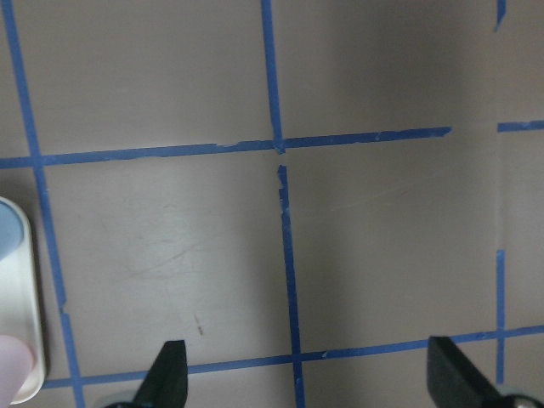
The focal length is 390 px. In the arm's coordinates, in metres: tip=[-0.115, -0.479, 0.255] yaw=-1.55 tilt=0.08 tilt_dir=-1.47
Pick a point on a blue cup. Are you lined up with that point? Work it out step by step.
Blue cup: pixel (10, 223)
Going straight down, the gripper lands at: (267, 233)
Offset right in the picture ≈ -0.244 m
Offset up in the picture ≈ 0.025 m
Picture right, in the arm's axes = (cos(yaw), sin(yaw)) = (cos(-1.55), sin(-1.55)) = (0.021, -1.000)
Picture up, in the arm's axes = (-sin(yaw), cos(yaw)) = (1.000, 0.021)
Move = offset right · picture right + offset up · picture up = -0.244 · (0.021, -1.000) + 0.025 · (1.000, 0.021) = (0.020, 0.245) m
New position = tip + move = (-0.115, -0.479) + (0.020, 0.245) = (-0.095, -0.234) m
Distance to move = √(0.020² + 0.245²) = 0.246 m
Lined up (within 0.02 m)? 0.246 ≥ 0.02, so no
